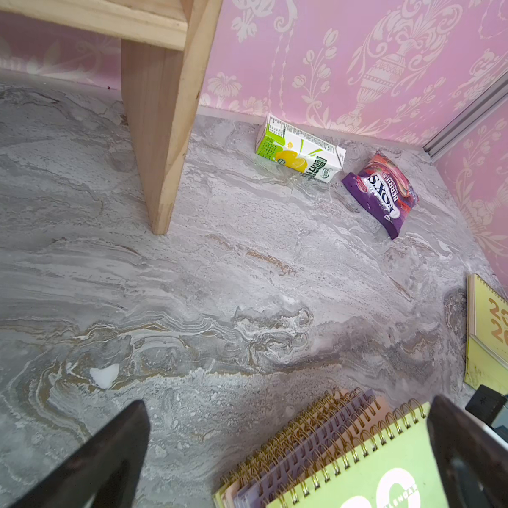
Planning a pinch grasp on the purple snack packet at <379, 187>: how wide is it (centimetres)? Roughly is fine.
11 cm
